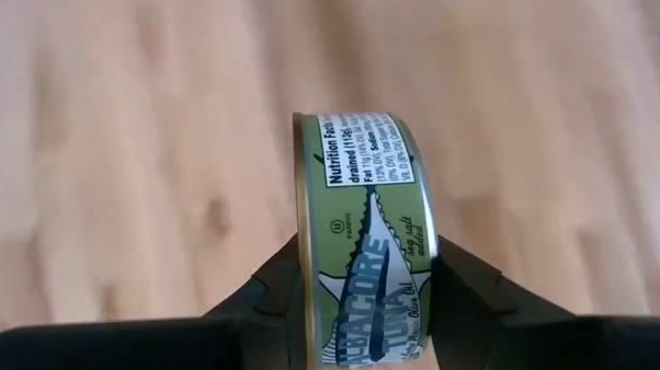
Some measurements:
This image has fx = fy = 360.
Which of the two, the point at (500, 147) or the green albacore tuna can at (363, 252), is further from the camera? Format: JSON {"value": "point at (500, 147)"}
how far away is the point at (118, 209) from the camera in this shot
Measure in cm. Format: JSON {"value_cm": 30.8}
At what distance from the camera does the point at (2, 29) appear? Measure in cm. Format: JSON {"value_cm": 32.7}
How long would a straight line from the point at (131, 229) to the green albacore tuna can at (363, 252) be? Measure in cm. Format: JSON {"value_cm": 28.7}
How far is the point at (37, 136) from me, looking through this camera? Measure in cm. Format: JSON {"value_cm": 31.7}
